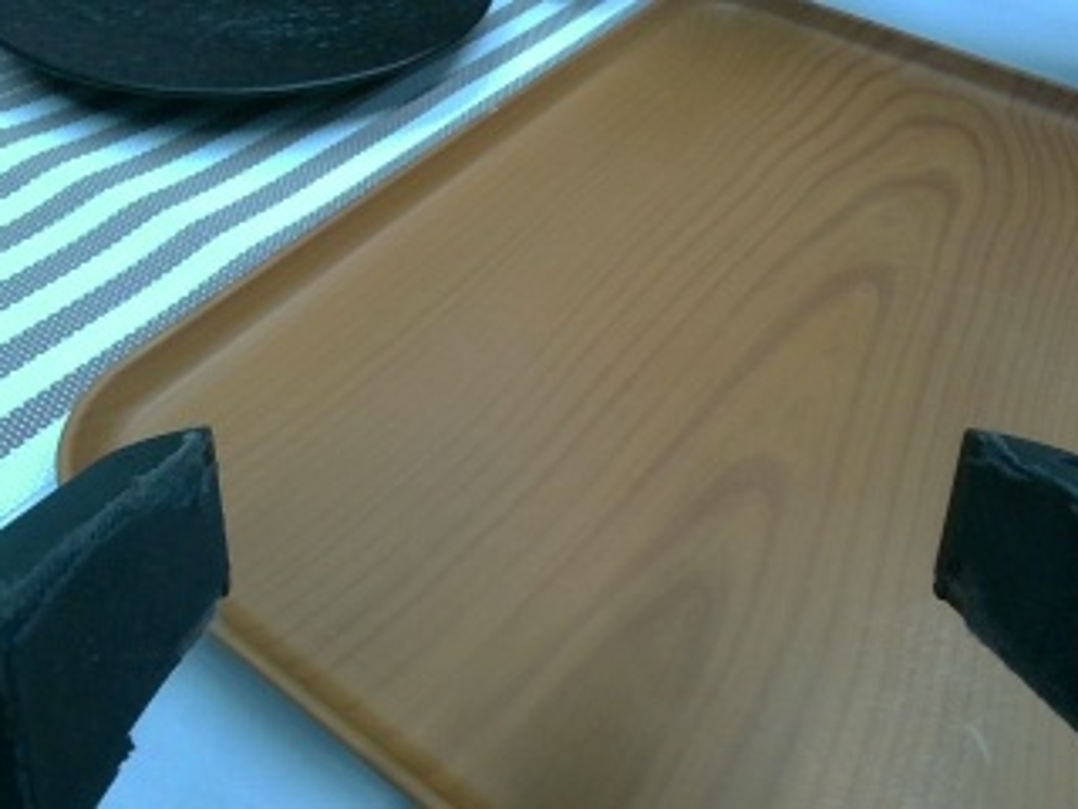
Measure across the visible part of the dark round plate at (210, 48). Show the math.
Physical size ≈ 15.0 cm
Edges: (8, 48), (439, 48)
Apparent size = 439 − 8 = 431 px
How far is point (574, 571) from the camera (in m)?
0.165
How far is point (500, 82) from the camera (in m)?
0.308
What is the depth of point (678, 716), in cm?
14.6
